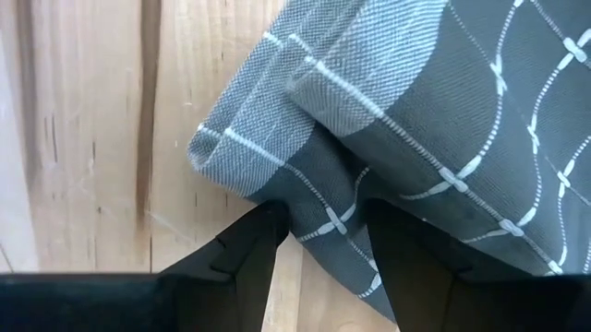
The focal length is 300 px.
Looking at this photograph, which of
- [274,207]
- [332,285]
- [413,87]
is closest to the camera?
[413,87]

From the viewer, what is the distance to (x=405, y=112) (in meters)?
0.08

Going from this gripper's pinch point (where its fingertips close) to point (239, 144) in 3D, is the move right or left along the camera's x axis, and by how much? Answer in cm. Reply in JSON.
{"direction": "left", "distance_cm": 2.6}

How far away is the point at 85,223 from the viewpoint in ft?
0.33

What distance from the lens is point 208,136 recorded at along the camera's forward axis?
0.298 feet

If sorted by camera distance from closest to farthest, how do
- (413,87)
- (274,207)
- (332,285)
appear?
1. (413,87)
2. (274,207)
3. (332,285)

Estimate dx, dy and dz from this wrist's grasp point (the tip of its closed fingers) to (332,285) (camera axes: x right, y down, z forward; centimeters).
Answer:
(0.5, 3.1, 1.3)

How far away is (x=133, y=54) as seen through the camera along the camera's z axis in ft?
0.29

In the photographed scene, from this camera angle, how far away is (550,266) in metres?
0.09

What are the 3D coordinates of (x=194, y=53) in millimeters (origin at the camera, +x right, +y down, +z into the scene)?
(-30, -34, 91)

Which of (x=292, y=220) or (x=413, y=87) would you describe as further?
(x=292, y=220)

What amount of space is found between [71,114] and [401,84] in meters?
0.10

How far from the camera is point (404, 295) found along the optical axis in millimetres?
79

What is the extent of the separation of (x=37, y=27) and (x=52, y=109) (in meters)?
0.02

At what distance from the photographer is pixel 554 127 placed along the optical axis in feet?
0.36

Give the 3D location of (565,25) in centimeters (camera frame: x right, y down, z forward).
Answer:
(9.3, -4.8, 10.2)

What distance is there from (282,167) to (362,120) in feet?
0.10

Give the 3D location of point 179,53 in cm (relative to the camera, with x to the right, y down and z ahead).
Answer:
(-3.5, -3.4, 9.1)

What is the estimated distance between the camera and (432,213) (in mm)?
94

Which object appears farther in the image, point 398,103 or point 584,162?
point 584,162

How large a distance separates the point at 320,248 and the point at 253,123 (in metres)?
0.05

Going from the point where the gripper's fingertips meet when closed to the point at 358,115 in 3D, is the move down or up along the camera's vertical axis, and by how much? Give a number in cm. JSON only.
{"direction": "up", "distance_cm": 3.1}

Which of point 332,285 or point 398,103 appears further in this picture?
point 332,285

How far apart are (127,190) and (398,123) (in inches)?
3.42

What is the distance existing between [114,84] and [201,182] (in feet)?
0.13

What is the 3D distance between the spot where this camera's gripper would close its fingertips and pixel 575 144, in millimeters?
100

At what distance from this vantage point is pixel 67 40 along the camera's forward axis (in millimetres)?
84
